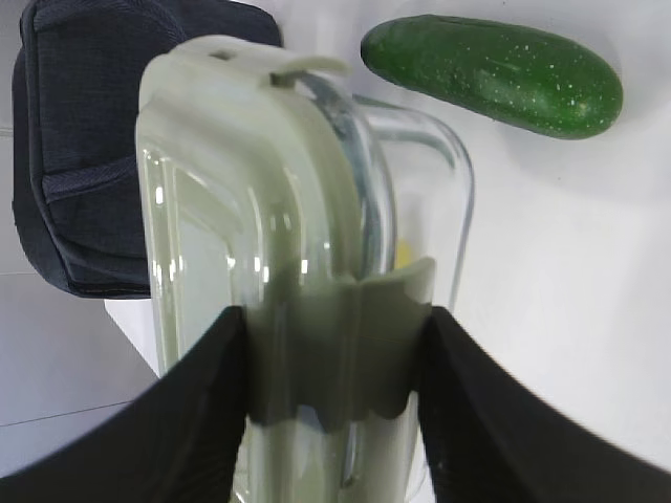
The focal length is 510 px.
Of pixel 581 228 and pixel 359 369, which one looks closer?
pixel 359 369

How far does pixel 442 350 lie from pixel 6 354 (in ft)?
4.526

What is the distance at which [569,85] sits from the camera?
0.728 ft

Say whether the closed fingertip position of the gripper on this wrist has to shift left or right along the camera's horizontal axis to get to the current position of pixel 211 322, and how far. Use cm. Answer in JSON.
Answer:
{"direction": "left", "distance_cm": 3.0}

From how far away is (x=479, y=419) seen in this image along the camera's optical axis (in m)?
0.074

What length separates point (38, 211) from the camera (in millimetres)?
333

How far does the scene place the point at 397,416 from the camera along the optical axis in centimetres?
10.5

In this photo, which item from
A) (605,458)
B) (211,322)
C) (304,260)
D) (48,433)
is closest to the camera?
(605,458)

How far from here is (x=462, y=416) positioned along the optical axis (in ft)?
0.271

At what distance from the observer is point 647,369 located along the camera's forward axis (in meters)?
0.226

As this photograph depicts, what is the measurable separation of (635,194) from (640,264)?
0.031 metres

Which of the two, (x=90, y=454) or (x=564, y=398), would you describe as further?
(x=564, y=398)

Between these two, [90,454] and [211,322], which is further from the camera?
[211,322]

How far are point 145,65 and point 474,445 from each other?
0.338 meters

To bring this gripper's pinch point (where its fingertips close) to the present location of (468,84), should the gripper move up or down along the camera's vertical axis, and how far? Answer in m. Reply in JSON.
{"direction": "up", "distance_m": 0.099}

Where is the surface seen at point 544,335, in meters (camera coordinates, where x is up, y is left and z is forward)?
(-0.052, -0.105, 0.262)

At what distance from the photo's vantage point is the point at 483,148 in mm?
290

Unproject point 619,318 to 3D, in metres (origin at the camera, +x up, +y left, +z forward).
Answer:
(-0.039, -0.127, 0.235)

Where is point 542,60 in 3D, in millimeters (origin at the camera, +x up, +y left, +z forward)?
(76, -91, 230)

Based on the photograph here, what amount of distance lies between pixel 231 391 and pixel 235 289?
0.074 ft

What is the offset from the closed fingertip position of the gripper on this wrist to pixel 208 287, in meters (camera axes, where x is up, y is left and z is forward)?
(0.012, 0.030, 0.002)

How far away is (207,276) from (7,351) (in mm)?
1333

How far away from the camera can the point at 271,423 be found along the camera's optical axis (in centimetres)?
10.4

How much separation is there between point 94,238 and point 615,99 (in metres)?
0.312

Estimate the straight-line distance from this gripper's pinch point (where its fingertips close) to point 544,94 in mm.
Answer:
165

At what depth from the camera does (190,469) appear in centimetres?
6.9

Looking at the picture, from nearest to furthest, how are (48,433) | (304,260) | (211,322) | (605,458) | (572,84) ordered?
(605,458), (304,260), (211,322), (572,84), (48,433)
